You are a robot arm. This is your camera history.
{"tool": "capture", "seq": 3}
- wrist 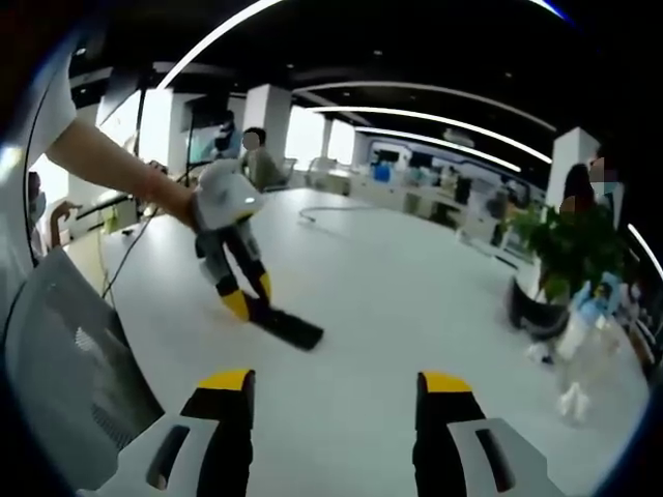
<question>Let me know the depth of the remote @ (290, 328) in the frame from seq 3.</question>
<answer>28.1 cm</answer>
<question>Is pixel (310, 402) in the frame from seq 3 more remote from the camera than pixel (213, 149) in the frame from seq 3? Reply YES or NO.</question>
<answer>NO</answer>
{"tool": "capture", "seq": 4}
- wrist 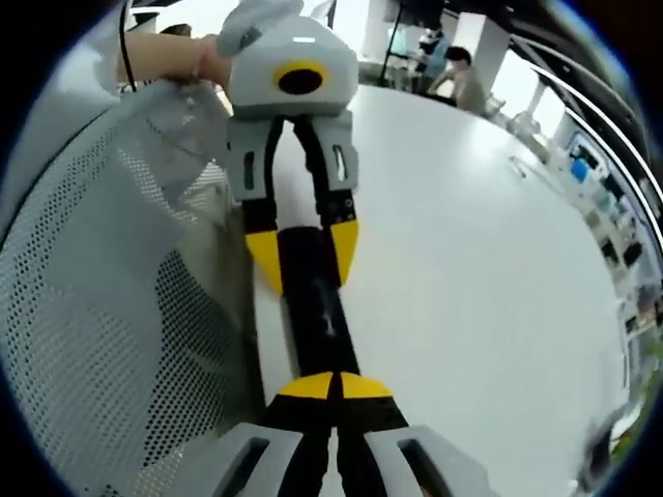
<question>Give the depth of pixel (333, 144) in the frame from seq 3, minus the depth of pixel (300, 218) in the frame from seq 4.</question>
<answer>468.6 cm</answer>
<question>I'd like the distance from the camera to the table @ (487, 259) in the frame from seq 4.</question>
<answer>20.4 cm</answer>
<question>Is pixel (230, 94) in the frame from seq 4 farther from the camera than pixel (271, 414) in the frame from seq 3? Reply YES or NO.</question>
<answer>NO</answer>
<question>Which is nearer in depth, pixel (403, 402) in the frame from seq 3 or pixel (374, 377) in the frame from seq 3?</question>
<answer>pixel (403, 402) in the frame from seq 3</answer>
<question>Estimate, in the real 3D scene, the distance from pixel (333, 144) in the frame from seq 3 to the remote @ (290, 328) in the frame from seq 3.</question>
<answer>558.0 cm</answer>
